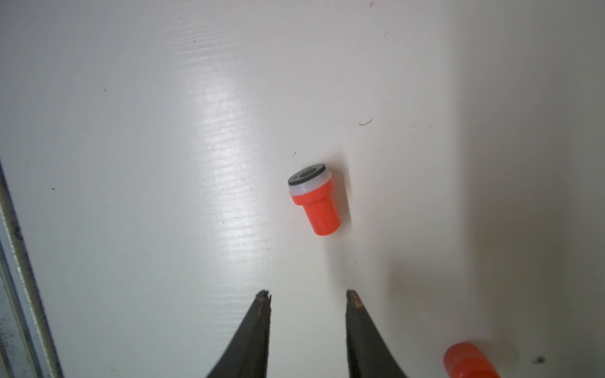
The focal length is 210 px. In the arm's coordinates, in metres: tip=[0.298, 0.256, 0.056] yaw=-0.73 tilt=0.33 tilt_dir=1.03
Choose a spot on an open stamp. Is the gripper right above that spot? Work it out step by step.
Open stamp: at (314, 200)
Going straight down, the gripper lands at: (313, 254)
Offset right in the picture ≈ 0.002 m
Offset up in the picture ≈ 0.040 m
Picture right, in the arm's axes = (cos(yaw), sin(yaw)) = (cos(-0.73), sin(-0.73)) = (0.745, -0.667)
Picture up, in the arm's axes = (-sin(yaw), cos(yaw)) = (0.667, 0.745)
Move = offset right × picture right + offset up × picture up = 0.002 × (0.745, -0.667) + 0.040 × (0.667, 0.745) = (0.028, 0.028) m
New position = tip + move = (0.298, 0.256) + (0.028, 0.028) = (0.326, 0.284) m
Length of the move = √(0.028² + 0.028²) = 0.040 m
Lined up (within 0.02 m)? 0.040 ≥ 0.02, so no
